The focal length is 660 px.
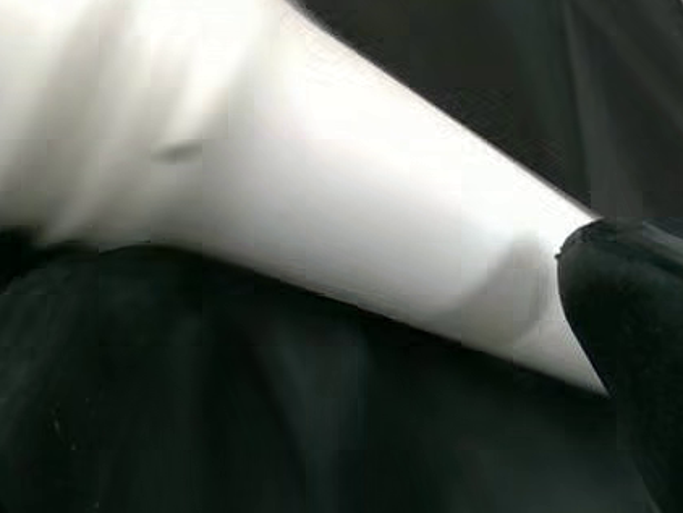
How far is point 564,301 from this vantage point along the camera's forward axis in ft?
0.309

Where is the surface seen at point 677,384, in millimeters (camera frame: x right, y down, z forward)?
(36, 14, 73)

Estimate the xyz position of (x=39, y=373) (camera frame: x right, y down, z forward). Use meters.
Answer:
(-0.030, 0.011, 0.063)

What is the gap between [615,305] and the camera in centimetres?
8.4

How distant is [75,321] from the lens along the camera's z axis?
68 mm

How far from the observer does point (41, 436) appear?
0.063 metres

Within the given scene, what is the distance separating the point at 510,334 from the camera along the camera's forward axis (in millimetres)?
112

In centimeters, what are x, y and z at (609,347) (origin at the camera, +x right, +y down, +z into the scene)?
(3.3, 1.1, 8.4)

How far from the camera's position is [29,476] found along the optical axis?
0.060 metres

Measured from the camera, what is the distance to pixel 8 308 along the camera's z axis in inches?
2.61

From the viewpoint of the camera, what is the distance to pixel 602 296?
0.280ft

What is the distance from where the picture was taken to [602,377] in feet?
0.286
